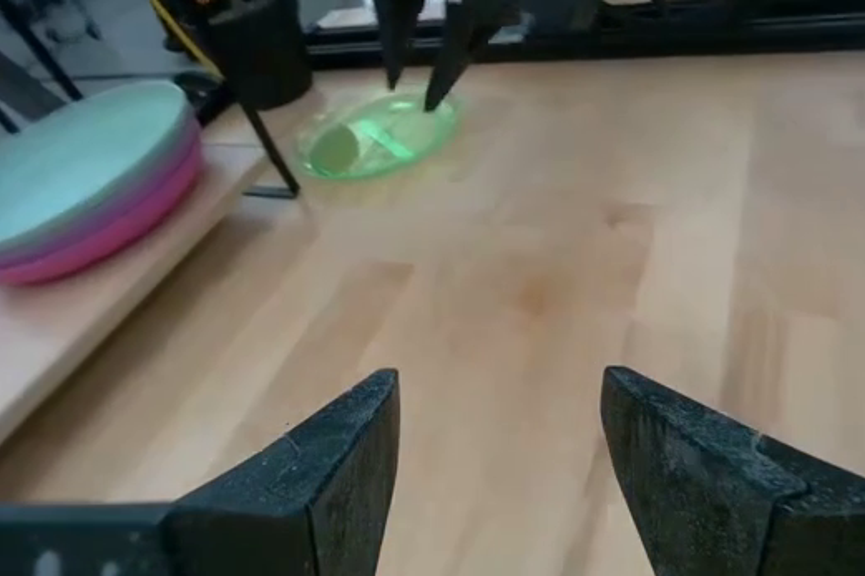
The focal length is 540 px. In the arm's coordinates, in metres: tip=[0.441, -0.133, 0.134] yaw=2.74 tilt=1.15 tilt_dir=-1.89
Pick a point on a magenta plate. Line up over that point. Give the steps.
Magenta plate: at (102, 224)
Where the gripper would land: below the image
Offset right in the image: about -0.245 m
Offset up in the image: about 0.207 m
Image right, in the arm's axes = (cos(yaw), sin(yaw)) = (cos(2.74), sin(2.74)) = (-0.920, 0.391)
Image up, in the arm's axes = (-sin(yaw), cos(yaw)) = (-0.391, -0.920)
Move = offset right * image right + offset up * image up = -0.245 * (-0.920, 0.391) + 0.207 * (-0.391, -0.920) = (0.144, -0.286) m
New position = tip + move = (0.441, -0.133) + (0.144, -0.286) = (0.585, -0.419) m
Length of the move = sqrt(0.144^2 + (-0.286)^2) = 0.320 m
Lined up already (within 0.02 m)? 0.320 >= 0.02, so no
